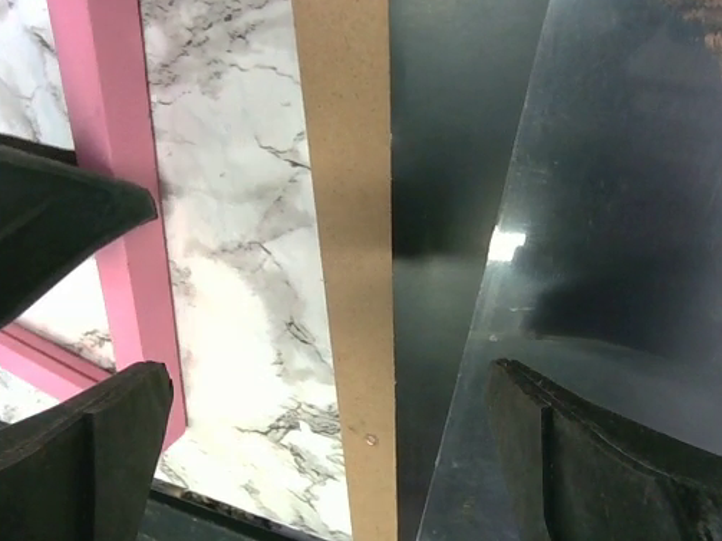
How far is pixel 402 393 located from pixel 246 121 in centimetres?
10.8

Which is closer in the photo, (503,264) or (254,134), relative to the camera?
(503,264)

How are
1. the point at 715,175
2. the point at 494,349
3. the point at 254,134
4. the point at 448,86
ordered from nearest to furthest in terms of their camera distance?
the point at 715,175 → the point at 448,86 → the point at 494,349 → the point at 254,134

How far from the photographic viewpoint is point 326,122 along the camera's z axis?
0.560 feet

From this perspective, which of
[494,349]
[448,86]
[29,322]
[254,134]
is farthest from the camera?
[29,322]

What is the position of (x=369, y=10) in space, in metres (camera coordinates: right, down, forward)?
(0.002, -0.069, 0.152)

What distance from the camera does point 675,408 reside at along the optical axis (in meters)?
0.15

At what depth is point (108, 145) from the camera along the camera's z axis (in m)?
0.20

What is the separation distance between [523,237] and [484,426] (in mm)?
67

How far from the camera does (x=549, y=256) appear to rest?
15.4 cm

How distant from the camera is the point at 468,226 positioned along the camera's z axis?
0.530 ft

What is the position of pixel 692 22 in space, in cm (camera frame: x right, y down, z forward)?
(6.9, -5.2, 12.1)

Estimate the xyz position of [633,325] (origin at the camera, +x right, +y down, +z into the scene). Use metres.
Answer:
(0.072, 0.015, 0.150)

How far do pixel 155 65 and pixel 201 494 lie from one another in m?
0.23

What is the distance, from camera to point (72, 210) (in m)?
0.19

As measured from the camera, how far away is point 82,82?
195 mm

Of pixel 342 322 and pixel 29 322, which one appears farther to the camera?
pixel 29 322

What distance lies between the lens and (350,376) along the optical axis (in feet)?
0.67

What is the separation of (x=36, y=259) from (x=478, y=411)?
0.505 feet

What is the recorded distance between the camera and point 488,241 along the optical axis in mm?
160

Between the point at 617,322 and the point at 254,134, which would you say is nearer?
the point at 617,322

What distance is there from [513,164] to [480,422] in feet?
0.28

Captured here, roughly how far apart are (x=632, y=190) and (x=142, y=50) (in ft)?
0.55
